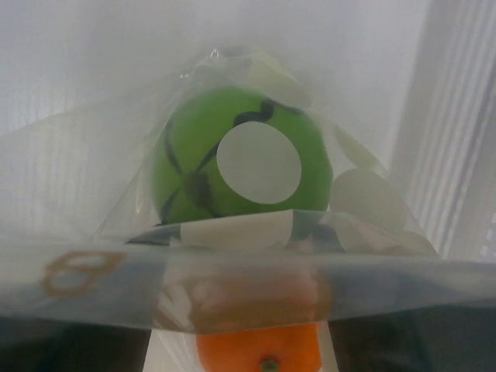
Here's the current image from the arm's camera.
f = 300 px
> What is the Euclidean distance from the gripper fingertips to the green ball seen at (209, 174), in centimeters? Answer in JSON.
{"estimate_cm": 4}
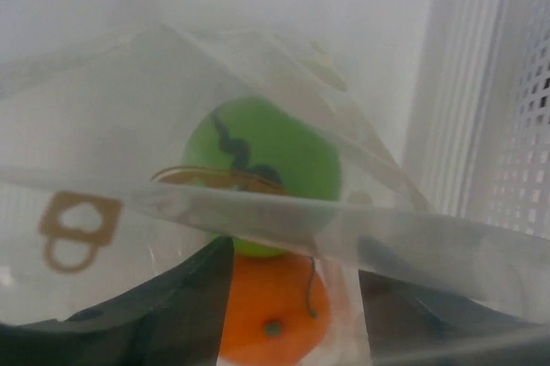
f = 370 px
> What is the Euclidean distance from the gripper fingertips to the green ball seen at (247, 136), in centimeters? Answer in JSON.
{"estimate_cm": 11}
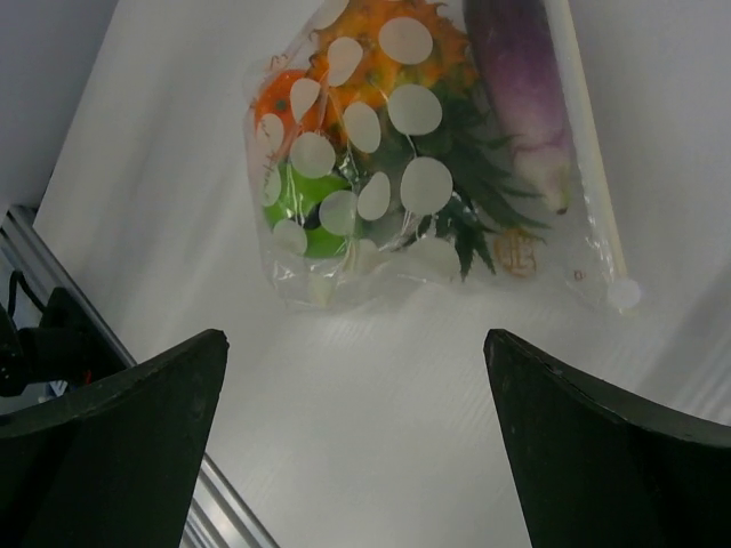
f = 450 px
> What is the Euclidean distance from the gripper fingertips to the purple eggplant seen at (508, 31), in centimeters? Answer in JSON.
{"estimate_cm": 21}
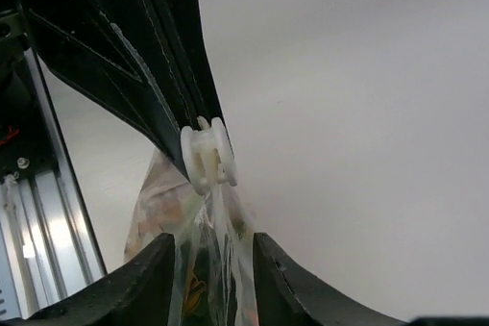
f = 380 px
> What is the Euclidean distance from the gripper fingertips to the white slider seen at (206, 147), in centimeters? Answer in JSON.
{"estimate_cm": 4}
